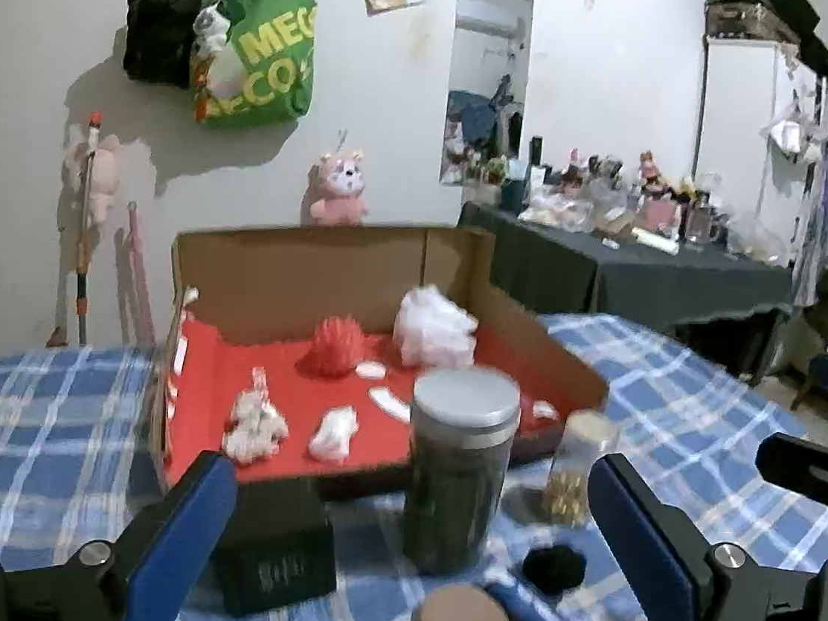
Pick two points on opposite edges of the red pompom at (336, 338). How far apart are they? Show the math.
Physical size ≈ 6.0 cm
Opposite edges: (336, 317), (336, 376)
Size in the image = 376 - 317 = 59 px
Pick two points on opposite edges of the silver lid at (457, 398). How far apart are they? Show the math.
Physical size ≈ 5.5 cm
Opposite edges: (414, 398), (519, 398)
Size in the image = 519 - 414 = 105 px
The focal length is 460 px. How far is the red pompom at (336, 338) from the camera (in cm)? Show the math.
Distance from the camera = focal length * physical size / size in the image = 460 * 6.0 / 59 = 46.8 cm
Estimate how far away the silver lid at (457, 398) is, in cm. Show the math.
Distance from the camera = focal length * physical size / size in the image = 460 * 5.5 / 105 = 24.1 cm
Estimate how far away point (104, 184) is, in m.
1.021
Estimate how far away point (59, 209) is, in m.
1.052
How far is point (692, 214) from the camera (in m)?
1.343
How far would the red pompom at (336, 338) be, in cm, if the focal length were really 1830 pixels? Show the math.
Distance from the camera = focal length * physical size / size in the image = 1830 * 6.0 / 59 = 186.1 cm
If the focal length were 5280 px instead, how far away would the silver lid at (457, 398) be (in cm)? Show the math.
Distance from the camera = focal length * physical size / size in the image = 5280 * 5.5 / 105 = 276.6 cm
